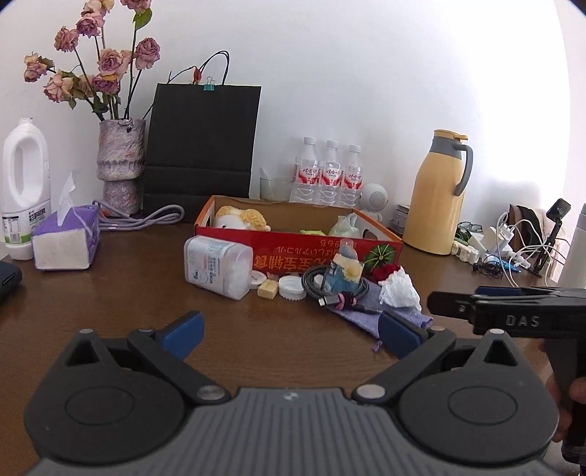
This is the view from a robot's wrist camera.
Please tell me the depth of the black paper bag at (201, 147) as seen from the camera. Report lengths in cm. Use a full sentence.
Seen from the camera, the black paper bag at (201, 147) lies at a depth of 56.2 centimetres.
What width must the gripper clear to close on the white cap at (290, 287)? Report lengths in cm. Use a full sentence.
A gripper closing on the white cap at (290, 287) needs an opening of about 3.2 centimetres.
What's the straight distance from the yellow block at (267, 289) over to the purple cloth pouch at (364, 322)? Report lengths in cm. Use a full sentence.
The direct distance between the yellow block at (267, 289) and the purple cloth pouch at (364, 322) works out to 12.9 centimetres.
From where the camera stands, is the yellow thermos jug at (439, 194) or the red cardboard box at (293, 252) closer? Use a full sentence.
Comparing the yellow thermos jug at (439, 194) with the red cardboard box at (293, 252), the nearer to the camera is the red cardboard box.
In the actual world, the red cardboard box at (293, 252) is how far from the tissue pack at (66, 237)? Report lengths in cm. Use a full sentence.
The estimated distance from the tissue pack at (66, 237) to the red cardboard box at (293, 252) is 34.5 centimetres.
